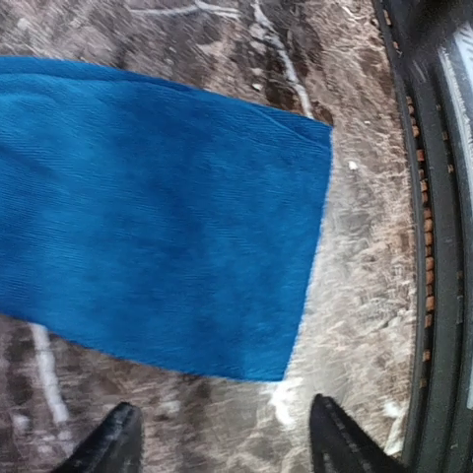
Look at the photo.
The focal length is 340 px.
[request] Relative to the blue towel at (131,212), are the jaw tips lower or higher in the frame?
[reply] lower
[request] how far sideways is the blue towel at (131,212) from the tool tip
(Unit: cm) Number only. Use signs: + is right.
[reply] -4.2
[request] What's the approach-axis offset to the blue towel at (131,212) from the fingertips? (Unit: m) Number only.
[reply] 0.077
